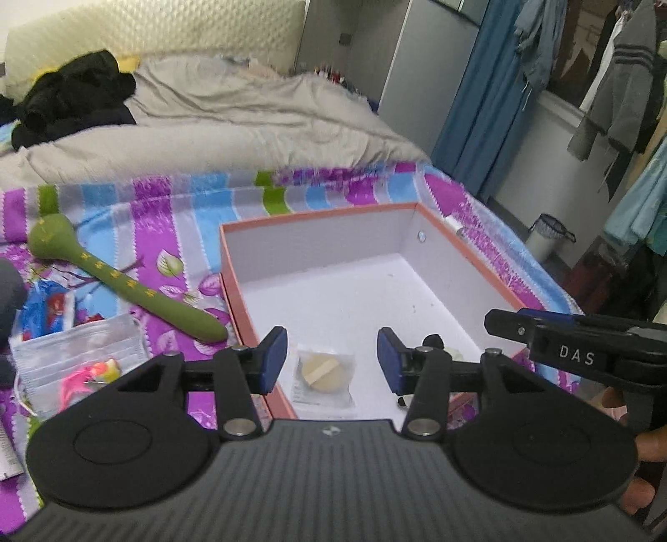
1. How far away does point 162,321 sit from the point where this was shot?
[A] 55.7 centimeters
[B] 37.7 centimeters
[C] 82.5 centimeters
B
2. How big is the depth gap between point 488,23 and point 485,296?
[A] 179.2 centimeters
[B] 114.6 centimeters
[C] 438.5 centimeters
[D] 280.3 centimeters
B
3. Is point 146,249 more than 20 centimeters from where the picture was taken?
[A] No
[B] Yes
B
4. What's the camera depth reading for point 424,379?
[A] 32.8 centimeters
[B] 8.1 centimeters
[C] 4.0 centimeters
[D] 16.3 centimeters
B
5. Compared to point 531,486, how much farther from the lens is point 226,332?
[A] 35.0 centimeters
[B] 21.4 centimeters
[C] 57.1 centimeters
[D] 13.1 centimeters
A
